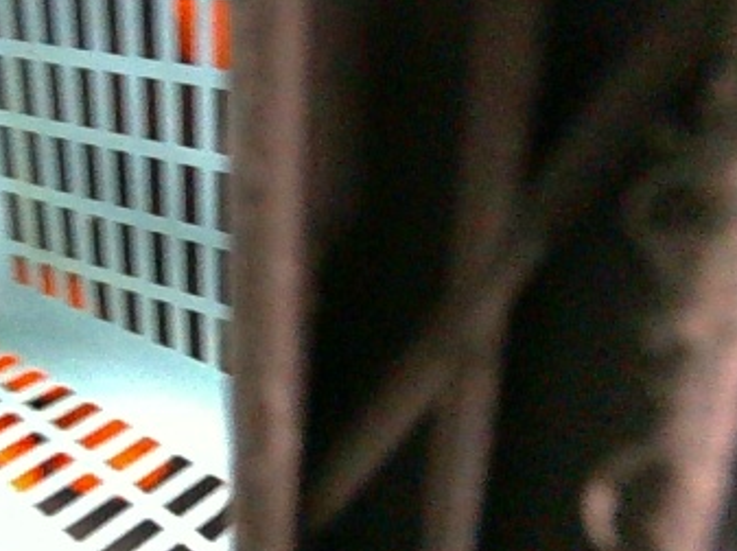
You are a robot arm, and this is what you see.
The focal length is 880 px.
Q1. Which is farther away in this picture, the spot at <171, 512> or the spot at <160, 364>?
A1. the spot at <160, 364>

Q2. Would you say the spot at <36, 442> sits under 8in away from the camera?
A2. no

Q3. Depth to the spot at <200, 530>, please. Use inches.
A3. roughly 10.7in

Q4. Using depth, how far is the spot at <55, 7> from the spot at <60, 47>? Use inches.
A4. roughly 0.5in

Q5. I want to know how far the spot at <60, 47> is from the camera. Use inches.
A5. roughly 11.5in

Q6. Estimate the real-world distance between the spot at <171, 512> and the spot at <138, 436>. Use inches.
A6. roughly 1.4in

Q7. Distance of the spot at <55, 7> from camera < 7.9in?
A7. no

